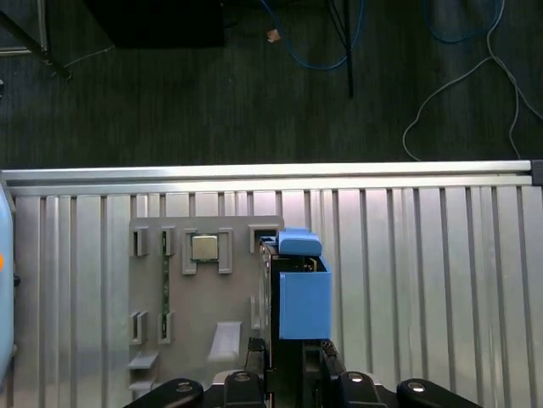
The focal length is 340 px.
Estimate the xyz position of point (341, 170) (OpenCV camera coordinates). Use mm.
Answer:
(98, -52, 473)

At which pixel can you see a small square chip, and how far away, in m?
(202, 247), 0.434 m

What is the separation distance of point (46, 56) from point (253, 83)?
0.70 m

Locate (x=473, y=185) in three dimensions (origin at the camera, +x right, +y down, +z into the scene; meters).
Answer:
(0.297, -0.032, 0.489)

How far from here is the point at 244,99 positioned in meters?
1.28

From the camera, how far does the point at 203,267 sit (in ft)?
1.46

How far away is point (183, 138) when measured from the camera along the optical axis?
1257 mm

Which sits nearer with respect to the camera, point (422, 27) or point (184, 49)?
point (184, 49)

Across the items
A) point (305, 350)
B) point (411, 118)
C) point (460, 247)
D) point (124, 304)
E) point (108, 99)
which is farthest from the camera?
point (411, 118)

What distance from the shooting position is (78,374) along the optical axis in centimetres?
43.4

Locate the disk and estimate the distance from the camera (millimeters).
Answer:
(299, 288), 126 millimeters

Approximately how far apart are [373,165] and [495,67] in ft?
4.29

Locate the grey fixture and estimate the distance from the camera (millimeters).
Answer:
[182, 314], 440 millimeters

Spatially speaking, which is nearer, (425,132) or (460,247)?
(460,247)

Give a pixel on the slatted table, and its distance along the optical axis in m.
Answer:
(424, 273), 0.474 m

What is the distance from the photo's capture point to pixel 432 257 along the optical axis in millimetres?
476

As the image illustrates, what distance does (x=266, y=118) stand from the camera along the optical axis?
50.46 inches

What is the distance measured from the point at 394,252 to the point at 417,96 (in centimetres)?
108.8

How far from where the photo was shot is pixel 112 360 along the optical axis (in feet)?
1.44

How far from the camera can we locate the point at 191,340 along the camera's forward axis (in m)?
0.44

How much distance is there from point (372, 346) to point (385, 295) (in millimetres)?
72
